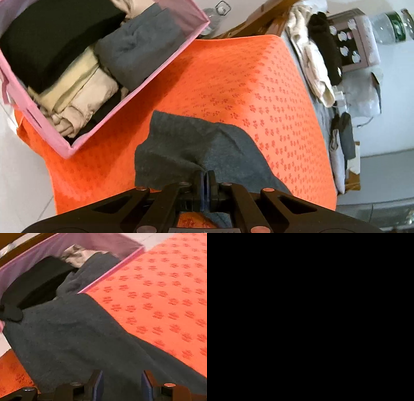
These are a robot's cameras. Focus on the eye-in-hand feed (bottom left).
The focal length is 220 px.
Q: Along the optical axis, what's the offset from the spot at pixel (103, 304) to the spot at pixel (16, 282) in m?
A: 0.321 m
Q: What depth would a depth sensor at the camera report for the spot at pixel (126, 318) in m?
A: 0.261 m
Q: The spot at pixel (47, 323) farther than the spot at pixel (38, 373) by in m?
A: 0.035 m
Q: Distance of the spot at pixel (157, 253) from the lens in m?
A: 0.328 m
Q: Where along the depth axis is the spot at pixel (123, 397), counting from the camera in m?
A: 0.186 m
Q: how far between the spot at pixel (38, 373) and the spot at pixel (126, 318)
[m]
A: 0.121 m
